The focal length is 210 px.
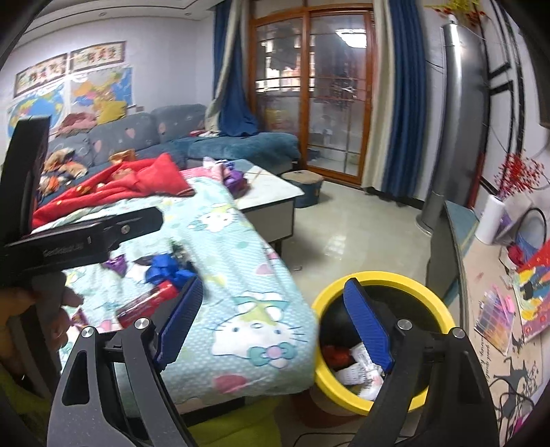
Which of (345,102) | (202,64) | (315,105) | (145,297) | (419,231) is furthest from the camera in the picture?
(202,64)

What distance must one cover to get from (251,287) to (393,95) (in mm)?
1904

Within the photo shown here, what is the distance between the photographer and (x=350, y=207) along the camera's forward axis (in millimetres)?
1737

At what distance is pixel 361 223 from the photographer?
1.51 metres

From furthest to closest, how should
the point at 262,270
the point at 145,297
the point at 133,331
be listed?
the point at 262,270
the point at 145,297
the point at 133,331

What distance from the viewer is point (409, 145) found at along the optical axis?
1464 millimetres

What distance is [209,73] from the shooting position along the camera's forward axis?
254.2 cm

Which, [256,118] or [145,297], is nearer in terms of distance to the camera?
[145,297]

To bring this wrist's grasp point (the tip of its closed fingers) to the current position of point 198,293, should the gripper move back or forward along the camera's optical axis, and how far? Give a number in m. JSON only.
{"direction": "back", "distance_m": 0.023}

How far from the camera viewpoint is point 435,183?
4.179 feet

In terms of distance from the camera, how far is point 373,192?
2.00 meters

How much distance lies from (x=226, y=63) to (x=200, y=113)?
94.3cm

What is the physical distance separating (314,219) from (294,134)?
55.71 inches

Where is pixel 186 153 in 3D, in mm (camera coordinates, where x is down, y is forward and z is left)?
(-797, 2092, 961)

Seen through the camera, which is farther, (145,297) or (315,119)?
(315,119)

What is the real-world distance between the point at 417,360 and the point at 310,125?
2626 millimetres

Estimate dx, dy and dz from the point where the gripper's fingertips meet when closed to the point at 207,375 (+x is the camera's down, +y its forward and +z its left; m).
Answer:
(0.113, 0.034, 0.067)

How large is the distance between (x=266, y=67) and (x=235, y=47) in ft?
1.68

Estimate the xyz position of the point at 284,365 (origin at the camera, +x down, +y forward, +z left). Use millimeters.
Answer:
(148, 188, -12)

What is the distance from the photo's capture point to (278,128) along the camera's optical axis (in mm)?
2568

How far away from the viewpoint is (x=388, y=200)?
6.146 ft

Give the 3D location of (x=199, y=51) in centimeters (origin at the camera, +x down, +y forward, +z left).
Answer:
(-285.4, 241.8, 120.5)

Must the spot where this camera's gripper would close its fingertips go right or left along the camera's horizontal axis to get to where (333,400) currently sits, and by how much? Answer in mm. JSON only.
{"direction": "right", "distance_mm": 74}

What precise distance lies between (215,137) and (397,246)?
84.28 inches

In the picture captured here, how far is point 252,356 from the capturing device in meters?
0.19

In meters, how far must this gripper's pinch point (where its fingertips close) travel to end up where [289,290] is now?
0.17

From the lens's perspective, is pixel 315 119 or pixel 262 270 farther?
pixel 315 119
